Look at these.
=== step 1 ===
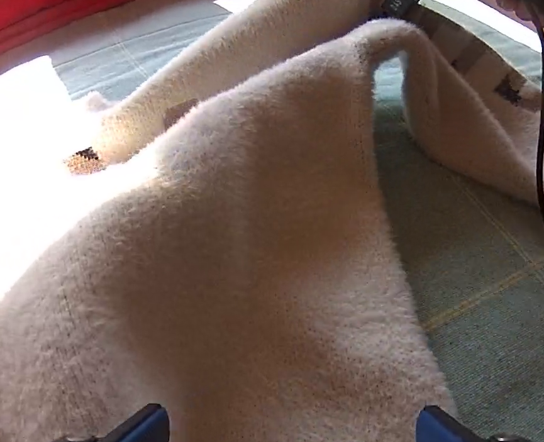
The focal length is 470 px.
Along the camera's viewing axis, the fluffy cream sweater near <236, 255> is 23.8 centimetres out.
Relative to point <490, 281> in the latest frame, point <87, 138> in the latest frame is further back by 5.4 centimetres.
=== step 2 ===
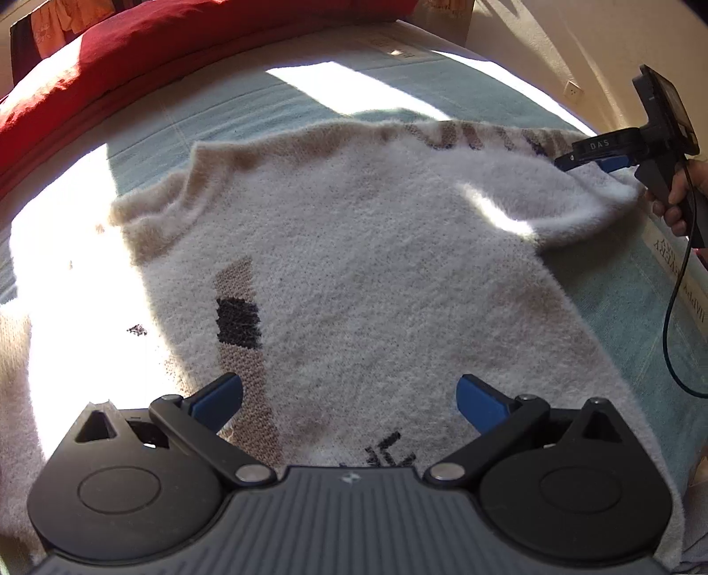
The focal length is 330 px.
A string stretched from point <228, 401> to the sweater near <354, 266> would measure 11.7 centimetres.
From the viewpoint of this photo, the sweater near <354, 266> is 20.7 centimetres away.
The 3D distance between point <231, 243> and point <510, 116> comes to 39.3 centimetres.
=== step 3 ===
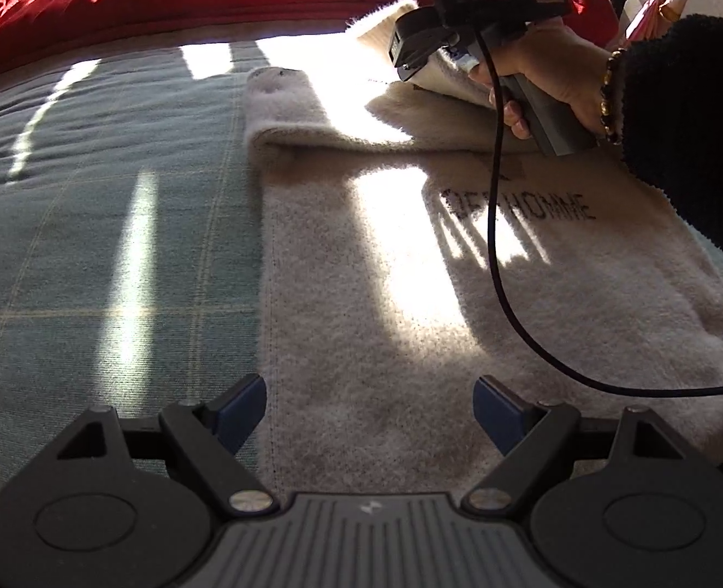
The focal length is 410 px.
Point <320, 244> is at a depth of 26.9 centimetres.
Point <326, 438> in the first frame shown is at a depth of 20.2 centimetres.
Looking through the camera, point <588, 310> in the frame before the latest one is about 21.4 centimetres away.
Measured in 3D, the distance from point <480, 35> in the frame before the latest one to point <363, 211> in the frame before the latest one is 176.7 centimetres.
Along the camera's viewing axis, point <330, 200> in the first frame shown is 28.9 centimetres out.
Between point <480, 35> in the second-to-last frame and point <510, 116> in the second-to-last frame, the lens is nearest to point <510, 116> in the second-to-last frame.
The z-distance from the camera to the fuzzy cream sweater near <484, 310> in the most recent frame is 25.2 centimetres.
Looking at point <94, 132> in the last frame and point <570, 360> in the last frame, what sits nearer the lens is point <570, 360> in the last frame.
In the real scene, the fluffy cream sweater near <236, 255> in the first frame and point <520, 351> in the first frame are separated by 17.6 centimetres, point to point.
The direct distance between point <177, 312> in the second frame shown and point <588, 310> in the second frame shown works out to 30.2 centimetres.
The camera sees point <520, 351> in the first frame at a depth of 24.4 centimetres.
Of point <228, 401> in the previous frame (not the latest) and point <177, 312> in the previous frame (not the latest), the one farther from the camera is point <177, 312> in the previous frame (not the latest).
